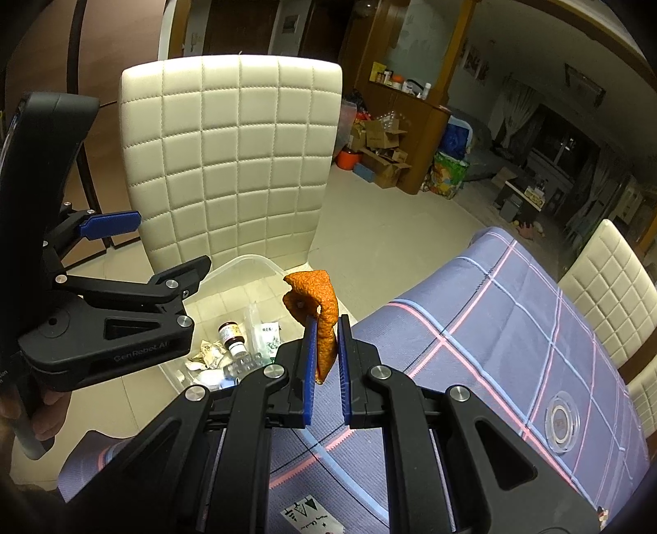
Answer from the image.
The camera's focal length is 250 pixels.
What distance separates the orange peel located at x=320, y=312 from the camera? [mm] 111 millimeters from the camera.
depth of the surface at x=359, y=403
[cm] 6.5 centimeters, roughly.
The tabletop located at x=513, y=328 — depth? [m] Its depth is about 0.266 meters.
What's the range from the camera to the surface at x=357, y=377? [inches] Its depth is about 2.9 inches.
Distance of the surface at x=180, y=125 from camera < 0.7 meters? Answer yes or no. yes
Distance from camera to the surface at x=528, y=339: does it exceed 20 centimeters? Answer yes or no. yes
